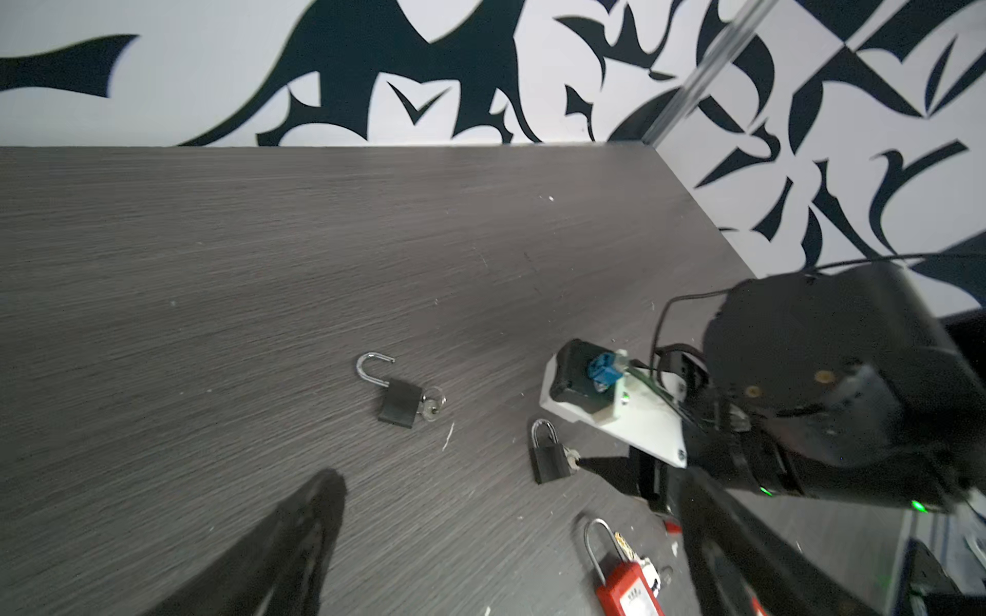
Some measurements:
Report fingertip-to-red padlock at pixel <624, 595> range. Give it in centimeters. Use a full sentence.

The Euclidean distance from the gripper fingertips to the red padlock at pixel <624, 595> is 26.6 cm.

Report fingertip-to-small black padlock at pixel <549, 460> range. Give it in centimeters. Use a full sentence.

The Euclidean distance from the gripper fingertips to the small black padlock at pixel <549, 460> is 24.2 cm.

